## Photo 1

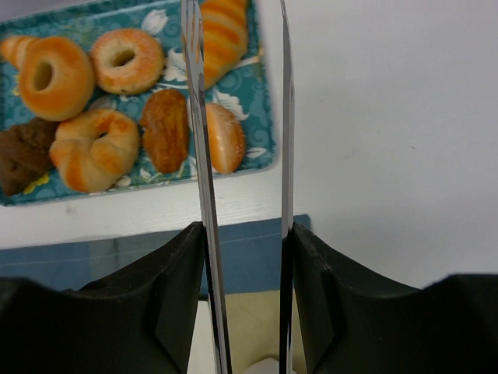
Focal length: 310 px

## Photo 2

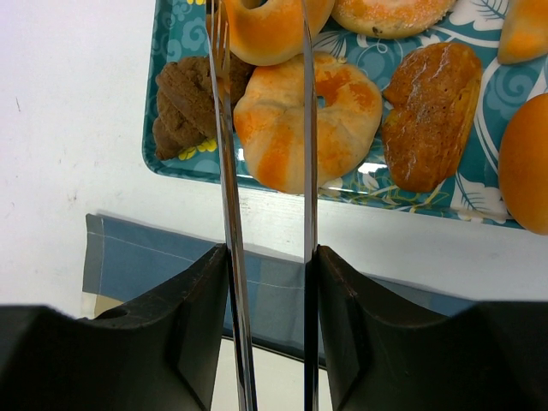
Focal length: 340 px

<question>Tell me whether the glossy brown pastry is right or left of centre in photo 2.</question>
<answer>Right.</answer>
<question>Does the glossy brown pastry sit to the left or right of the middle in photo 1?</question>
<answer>Left.</answer>
